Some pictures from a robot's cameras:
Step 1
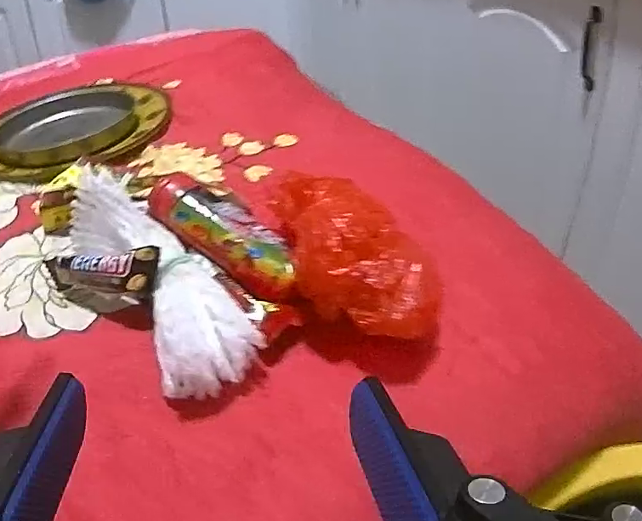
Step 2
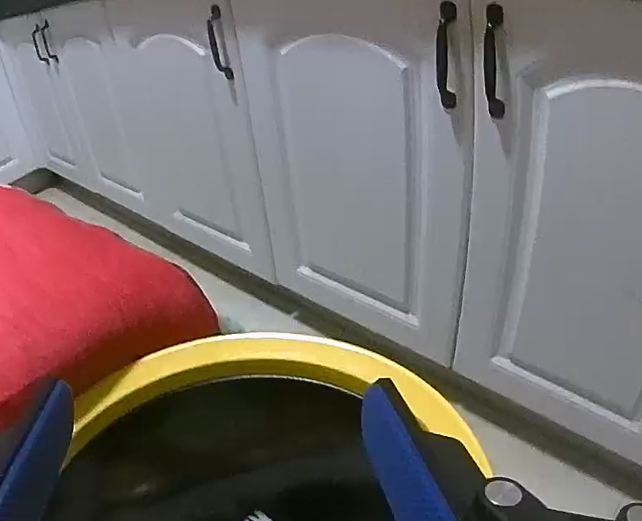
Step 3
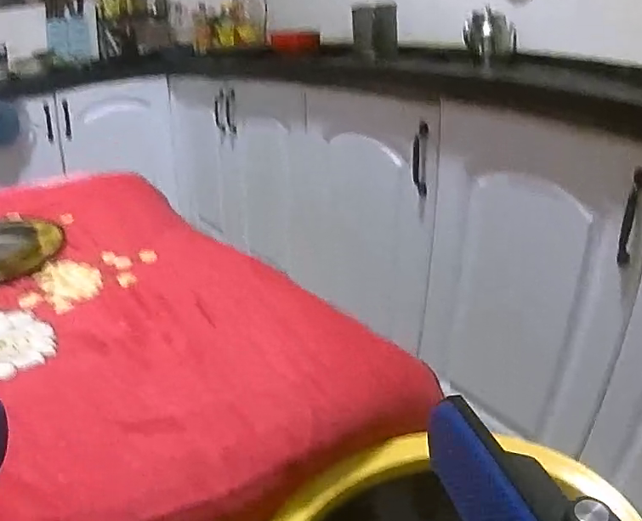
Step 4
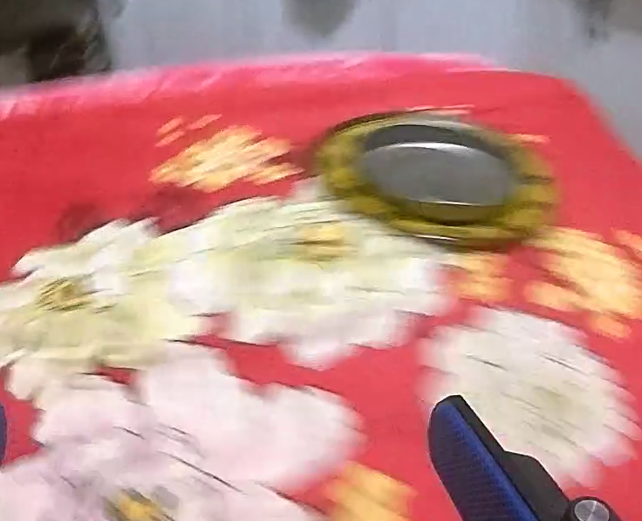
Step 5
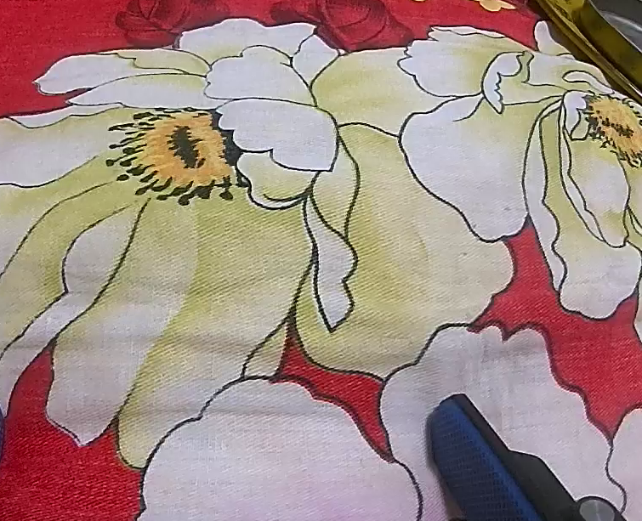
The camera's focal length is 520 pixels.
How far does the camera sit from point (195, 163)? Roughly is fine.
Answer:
125 mm.
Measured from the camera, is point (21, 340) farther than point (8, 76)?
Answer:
No.
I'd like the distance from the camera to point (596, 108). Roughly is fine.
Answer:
171 mm.
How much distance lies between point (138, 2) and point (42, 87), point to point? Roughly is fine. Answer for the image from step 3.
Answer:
754 mm.
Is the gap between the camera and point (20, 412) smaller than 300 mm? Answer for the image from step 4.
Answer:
Yes.
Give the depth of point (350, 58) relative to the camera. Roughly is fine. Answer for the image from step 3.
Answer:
1167 mm.
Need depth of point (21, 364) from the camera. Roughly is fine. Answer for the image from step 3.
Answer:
340 mm.
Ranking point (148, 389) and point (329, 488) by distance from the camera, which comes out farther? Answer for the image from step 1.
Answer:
Point (148, 389).
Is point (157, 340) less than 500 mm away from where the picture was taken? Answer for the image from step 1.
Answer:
Yes.
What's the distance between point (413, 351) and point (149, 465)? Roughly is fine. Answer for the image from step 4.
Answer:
139 mm.
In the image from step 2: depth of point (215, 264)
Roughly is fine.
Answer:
1200 mm.
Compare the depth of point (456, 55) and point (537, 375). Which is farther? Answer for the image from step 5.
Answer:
Point (456, 55).
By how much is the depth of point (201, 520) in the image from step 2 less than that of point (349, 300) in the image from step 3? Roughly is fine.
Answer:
783 mm.
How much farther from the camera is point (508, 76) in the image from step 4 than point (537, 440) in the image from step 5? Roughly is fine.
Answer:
458 mm.
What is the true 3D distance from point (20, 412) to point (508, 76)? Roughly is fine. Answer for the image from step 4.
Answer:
582 mm.
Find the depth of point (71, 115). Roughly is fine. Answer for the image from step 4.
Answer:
488 mm.
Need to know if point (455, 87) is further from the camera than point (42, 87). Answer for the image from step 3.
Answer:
No.
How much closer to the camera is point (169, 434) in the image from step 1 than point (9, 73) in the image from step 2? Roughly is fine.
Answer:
1235 mm.
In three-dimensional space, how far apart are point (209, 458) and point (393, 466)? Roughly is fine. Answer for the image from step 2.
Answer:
300 mm.
